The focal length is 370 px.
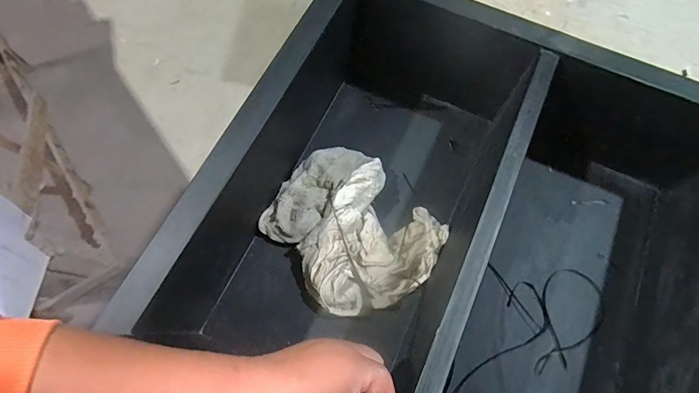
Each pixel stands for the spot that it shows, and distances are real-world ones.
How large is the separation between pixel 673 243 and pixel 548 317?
180mm

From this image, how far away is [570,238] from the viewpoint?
20.29 inches

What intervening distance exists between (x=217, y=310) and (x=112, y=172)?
1197 mm

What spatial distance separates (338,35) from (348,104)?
0.12 m

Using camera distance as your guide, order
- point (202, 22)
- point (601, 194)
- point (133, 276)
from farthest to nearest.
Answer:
point (202, 22) > point (601, 194) > point (133, 276)

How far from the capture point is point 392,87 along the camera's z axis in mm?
587

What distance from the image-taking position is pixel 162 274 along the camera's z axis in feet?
1.08

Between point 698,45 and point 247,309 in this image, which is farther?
point 698,45

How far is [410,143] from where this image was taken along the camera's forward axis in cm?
55.8

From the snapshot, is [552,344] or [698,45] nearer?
[552,344]

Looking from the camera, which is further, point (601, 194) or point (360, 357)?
point (601, 194)

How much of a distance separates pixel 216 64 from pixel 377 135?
120.9 cm

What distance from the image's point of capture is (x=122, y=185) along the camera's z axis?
1.39m

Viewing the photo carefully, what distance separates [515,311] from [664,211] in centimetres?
25.0

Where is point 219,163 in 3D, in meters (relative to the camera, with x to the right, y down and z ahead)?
(-0.126, -0.032, 0.362)

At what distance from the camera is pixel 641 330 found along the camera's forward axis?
455 mm

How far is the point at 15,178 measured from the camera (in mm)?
865

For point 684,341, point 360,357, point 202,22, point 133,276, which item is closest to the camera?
point 360,357

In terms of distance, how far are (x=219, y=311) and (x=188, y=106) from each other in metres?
1.25

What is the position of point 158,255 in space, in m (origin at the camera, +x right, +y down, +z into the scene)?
(-0.171, 0.053, 0.335)

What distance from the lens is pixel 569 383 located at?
0.45 metres

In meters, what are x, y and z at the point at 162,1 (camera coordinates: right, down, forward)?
(-0.805, -0.839, 1.605)

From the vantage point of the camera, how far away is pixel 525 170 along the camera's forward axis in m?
0.54
